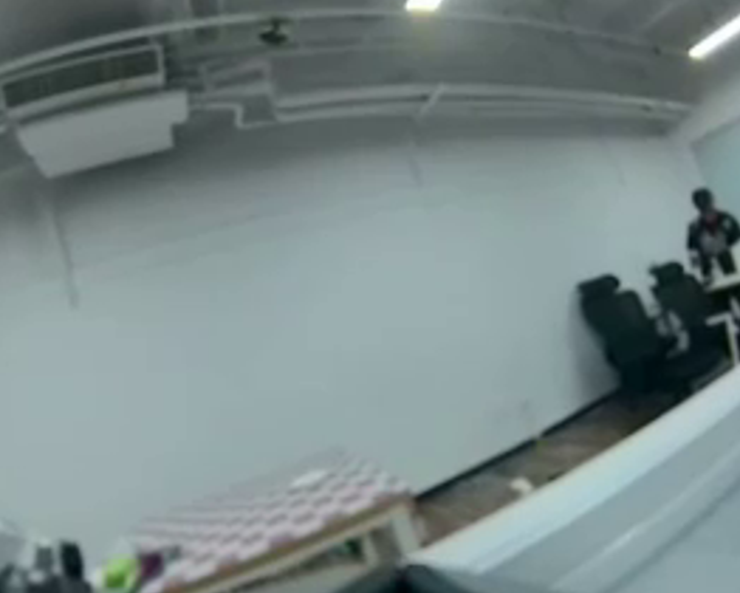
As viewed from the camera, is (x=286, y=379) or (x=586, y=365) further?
(x=586, y=365)

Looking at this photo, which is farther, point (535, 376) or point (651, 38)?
point (651, 38)

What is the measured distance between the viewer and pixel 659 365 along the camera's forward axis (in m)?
2.500

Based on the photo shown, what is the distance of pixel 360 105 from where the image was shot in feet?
9.591

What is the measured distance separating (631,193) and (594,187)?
0.539 meters

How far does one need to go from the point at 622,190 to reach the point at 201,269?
4.008 m

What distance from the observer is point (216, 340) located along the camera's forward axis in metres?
2.683

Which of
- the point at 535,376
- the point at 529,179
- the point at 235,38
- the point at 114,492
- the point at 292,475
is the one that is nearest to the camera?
the point at 292,475

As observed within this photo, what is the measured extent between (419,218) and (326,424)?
169.1cm

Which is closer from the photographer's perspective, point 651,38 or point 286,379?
point 286,379

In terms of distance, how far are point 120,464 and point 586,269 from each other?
3942 millimetres

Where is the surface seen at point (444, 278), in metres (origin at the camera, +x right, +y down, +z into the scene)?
(0.564, -0.145, 3.200)

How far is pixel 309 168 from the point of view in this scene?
3158 mm

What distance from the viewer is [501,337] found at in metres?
3.194

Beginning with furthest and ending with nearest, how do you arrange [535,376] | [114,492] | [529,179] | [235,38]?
[529,179] > [535,376] > [235,38] > [114,492]

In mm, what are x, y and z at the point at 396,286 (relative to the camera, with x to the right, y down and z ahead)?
(193, -75, 3087)

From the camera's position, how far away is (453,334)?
310.0 centimetres

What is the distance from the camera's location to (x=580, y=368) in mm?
3330

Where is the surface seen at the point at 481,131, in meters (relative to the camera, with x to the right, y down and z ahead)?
(0.972, -1.492, 3.673)

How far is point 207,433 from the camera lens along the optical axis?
2.520 metres

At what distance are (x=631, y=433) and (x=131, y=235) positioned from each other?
3662 mm

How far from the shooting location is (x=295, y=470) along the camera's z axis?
1.639 m

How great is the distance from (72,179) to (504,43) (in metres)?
3.737
